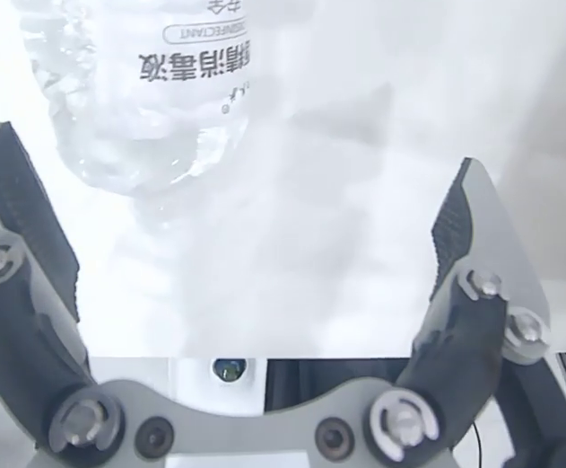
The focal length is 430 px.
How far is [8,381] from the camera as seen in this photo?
0.226ft

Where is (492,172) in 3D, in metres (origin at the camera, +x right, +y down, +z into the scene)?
(0.113, -0.032, 0.234)

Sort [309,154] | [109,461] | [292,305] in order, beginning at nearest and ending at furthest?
1. [109,461]
2. [309,154]
3. [292,305]

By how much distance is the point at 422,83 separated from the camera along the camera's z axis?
0.643 ft

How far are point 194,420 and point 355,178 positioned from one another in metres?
0.171

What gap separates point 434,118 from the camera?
208mm

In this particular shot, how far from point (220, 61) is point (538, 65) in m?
0.166

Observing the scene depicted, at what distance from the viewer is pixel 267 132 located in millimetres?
198

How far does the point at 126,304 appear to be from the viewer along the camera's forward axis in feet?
0.808

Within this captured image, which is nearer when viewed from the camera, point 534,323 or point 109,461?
point 109,461

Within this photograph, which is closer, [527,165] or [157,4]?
[157,4]

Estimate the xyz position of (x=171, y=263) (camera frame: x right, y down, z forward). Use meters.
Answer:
(-0.059, 0.016, 0.234)

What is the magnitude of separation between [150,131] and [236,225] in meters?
0.102

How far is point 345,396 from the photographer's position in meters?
0.074

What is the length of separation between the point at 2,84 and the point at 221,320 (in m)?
0.171

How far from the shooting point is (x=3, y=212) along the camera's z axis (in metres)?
0.087

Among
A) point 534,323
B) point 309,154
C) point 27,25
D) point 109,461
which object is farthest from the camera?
point 309,154

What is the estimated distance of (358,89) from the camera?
0.630 ft

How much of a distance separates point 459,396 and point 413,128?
157 mm

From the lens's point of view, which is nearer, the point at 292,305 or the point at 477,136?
the point at 477,136

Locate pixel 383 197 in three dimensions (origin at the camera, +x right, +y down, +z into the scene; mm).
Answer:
(53, -19, 232)

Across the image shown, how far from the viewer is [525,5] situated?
0.594 feet

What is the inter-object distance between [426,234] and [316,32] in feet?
0.440
